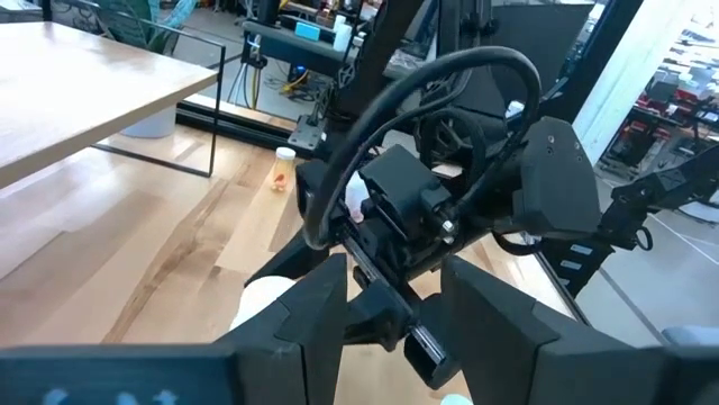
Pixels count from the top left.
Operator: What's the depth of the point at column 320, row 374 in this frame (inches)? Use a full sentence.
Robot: The point at column 320, row 374 has a depth from the camera of 2.8 inches.
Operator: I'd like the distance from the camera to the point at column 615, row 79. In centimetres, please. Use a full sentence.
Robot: The range from the camera to the point at column 615, row 79 is 335.3 centimetres.
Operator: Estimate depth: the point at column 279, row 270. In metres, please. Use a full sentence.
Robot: The point at column 279, row 270 is at a depth of 0.252 metres.
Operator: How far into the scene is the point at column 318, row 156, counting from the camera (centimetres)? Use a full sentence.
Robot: The camera is separated from the point at column 318, row 156 by 66.2 centimetres.
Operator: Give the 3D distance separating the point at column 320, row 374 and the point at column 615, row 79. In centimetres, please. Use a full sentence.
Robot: The 3D distance between the point at column 320, row 374 and the point at column 615, row 79 comes to 422.0 centimetres.
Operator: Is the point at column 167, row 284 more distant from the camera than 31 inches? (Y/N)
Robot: N
